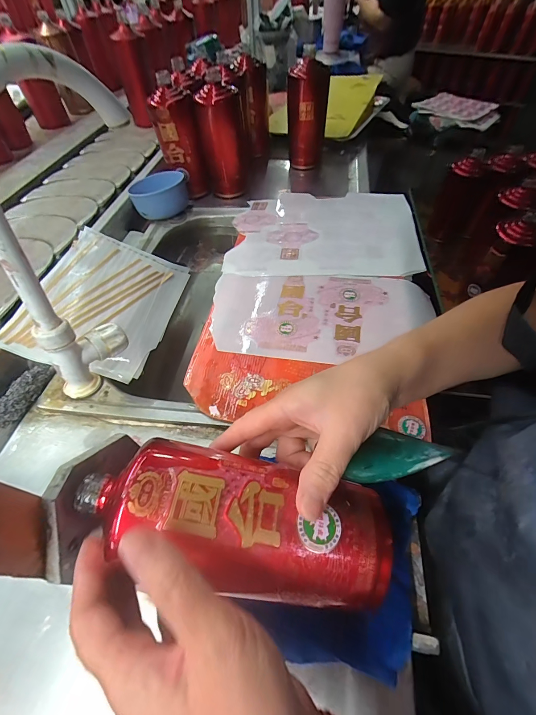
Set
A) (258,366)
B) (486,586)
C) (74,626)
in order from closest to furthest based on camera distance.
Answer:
(74,626) → (486,586) → (258,366)

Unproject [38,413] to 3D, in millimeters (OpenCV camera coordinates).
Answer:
(-267, 65, 363)

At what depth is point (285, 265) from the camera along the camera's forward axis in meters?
0.489

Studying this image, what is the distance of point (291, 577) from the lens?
18.1 centimetres

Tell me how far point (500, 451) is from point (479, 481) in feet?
0.155

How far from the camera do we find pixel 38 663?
0.238m

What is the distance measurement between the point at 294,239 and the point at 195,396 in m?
0.320

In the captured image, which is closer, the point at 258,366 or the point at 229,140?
the point at 258,366

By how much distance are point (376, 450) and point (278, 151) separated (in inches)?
28.79

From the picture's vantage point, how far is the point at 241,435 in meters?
0.235

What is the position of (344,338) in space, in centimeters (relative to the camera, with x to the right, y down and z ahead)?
(9.8, -2.4, 39.6)

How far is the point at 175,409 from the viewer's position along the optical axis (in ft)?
1.179

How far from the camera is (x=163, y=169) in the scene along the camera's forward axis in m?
0.583

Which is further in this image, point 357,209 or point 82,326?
point 357,209

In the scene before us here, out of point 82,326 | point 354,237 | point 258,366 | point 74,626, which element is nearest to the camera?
point 74,626

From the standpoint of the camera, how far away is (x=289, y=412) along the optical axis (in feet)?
0.716

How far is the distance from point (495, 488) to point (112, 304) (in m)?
0.506

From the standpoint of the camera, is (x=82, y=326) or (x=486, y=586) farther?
(x=82, y=326)

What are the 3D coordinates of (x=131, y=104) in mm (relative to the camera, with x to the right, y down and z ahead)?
(-317, -589, 726)

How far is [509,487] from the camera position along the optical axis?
0.717ft

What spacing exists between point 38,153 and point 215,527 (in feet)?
2.749

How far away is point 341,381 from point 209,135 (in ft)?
1.779

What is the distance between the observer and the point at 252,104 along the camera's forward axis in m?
0.594
